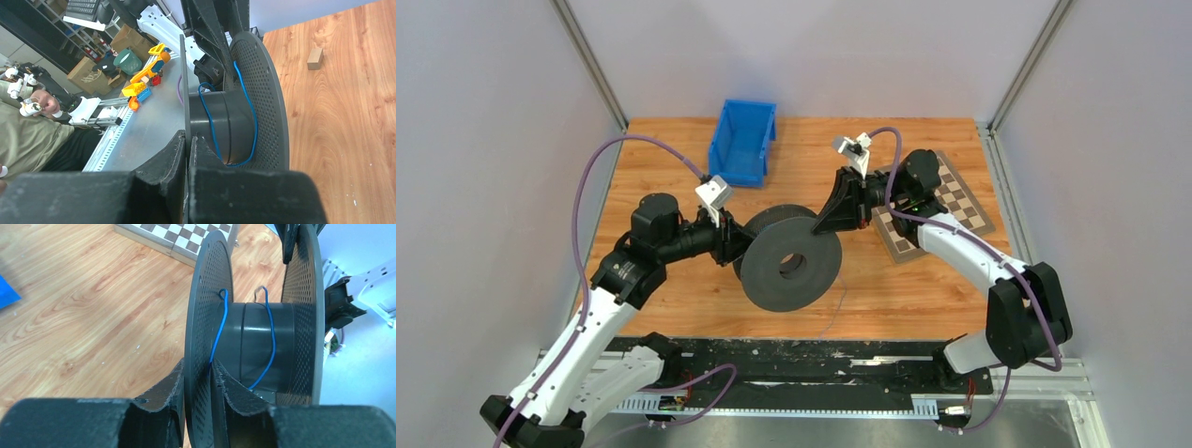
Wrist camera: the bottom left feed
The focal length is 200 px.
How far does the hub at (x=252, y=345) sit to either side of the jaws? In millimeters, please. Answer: 42 right
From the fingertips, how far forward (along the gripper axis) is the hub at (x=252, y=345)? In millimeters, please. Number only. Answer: 16
